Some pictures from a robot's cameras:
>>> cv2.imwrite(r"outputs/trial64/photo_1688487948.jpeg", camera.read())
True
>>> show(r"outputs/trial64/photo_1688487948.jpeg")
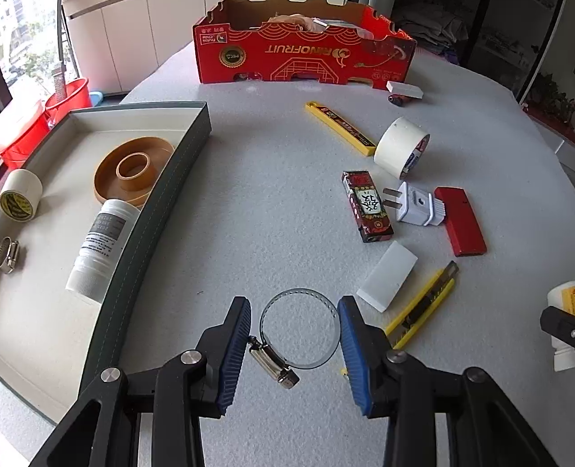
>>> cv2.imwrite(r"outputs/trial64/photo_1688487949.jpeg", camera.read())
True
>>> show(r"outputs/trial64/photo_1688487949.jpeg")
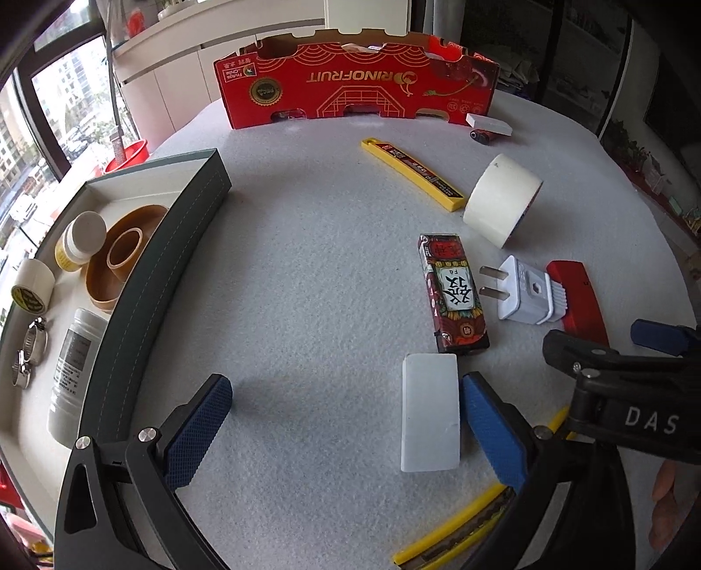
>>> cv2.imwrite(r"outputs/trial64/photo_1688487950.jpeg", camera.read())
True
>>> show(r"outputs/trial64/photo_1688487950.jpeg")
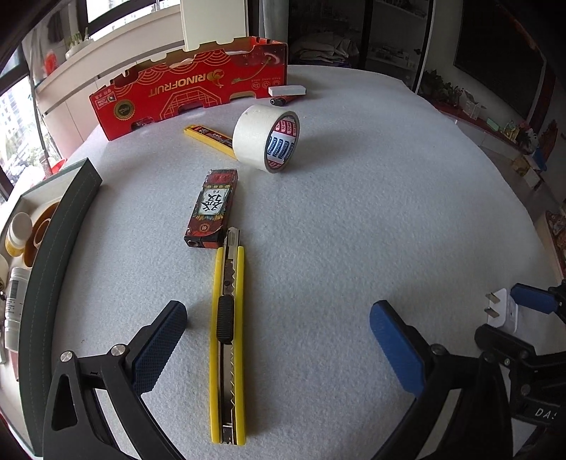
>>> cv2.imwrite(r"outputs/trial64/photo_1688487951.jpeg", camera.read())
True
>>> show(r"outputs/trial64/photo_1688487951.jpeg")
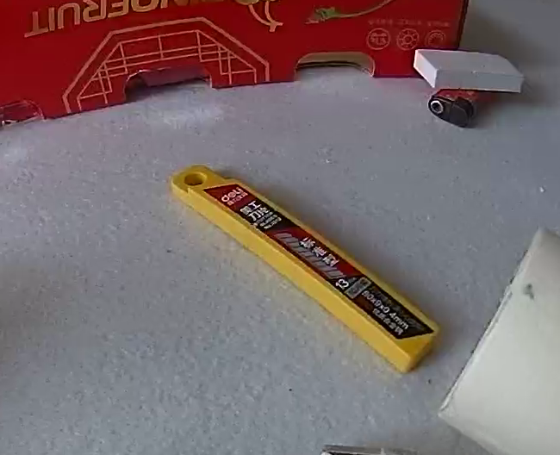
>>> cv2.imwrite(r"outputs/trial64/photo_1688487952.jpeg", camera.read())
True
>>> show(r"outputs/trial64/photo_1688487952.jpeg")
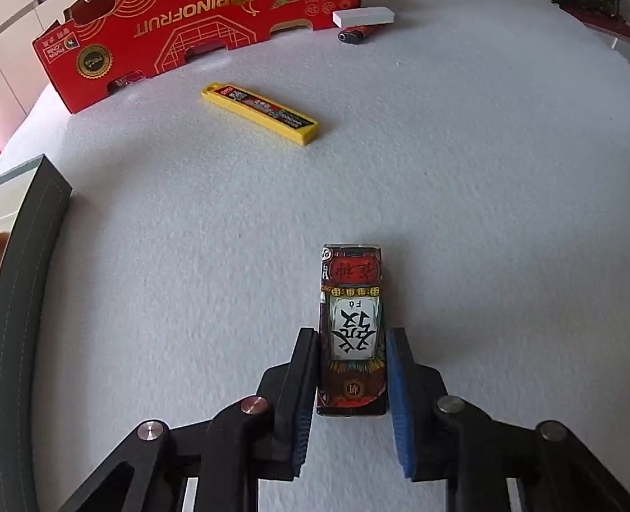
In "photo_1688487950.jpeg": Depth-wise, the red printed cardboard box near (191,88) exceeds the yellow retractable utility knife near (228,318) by twelve centimetres.
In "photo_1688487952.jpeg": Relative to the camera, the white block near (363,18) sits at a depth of twenty-four centimetres.
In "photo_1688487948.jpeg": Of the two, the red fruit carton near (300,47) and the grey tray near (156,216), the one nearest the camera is the grey tray.
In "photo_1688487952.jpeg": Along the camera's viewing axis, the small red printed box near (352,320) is twelve centimetres out.
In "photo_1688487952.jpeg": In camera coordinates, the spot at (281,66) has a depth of twenty-three centimetres.
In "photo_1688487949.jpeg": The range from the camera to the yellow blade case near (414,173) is seventeen centimetres.
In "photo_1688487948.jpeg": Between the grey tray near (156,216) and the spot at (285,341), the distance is twelve centimetres.
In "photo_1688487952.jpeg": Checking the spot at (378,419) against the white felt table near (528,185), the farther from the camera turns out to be the white felt table near (528,185).
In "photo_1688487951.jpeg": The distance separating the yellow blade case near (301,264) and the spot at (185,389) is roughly five centimetres.
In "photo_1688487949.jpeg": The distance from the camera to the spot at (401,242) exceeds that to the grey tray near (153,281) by three centimetres.
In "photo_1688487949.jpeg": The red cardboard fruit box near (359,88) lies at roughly twenty-one centimetres from the camera.
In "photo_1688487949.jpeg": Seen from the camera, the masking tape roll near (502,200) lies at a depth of eleven centimetres.
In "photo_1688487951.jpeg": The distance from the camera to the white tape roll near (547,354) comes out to nine centimetres.
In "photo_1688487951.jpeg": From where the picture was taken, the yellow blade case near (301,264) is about fifteen centimetres away.
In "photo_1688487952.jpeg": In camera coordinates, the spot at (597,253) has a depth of thirteen centimetres.
